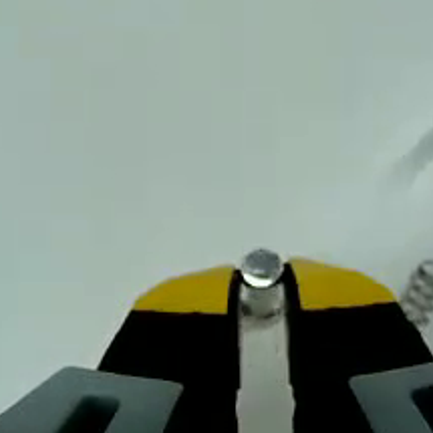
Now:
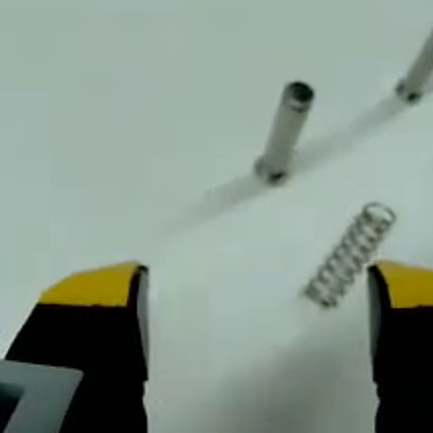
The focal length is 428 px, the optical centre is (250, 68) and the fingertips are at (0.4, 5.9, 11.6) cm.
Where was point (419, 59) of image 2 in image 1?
out of view
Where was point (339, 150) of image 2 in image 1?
[383, 197]
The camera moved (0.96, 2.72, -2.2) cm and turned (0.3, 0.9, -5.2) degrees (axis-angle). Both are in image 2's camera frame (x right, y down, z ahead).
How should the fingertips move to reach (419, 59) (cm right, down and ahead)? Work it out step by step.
In image 1: out of view, so can't triangulate
Estimated depth ~ 21.9 cm
Right of the camera ~ 9.2 cm
Down from the camera ~ -0.5 cm
From the fingertips = (right, down, depth) - fingertips = (9.2, -0.5, 21.9) - (0.4, 5.9, 11.6) = (8.8, -6.4, 10.3) cm
Would closing now pinch that exact spot? no
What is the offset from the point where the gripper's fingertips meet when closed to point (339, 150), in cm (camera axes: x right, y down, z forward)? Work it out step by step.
In image 1: (383, 197)
Lens distortion: too large to triangulate
Estimated depth ~ 20.9 cm
Right of the camera ~ 4.5 cm
Down from the camera ~ 4.1 cm
From the fingertips = (right, down, depth) - fingertips = (4.5, 4.1, 20.9) - (0.4, 5.9, 11.6) = (4.1, -1.8, 9.3) cm
Would closing now pinch that exact spot? no
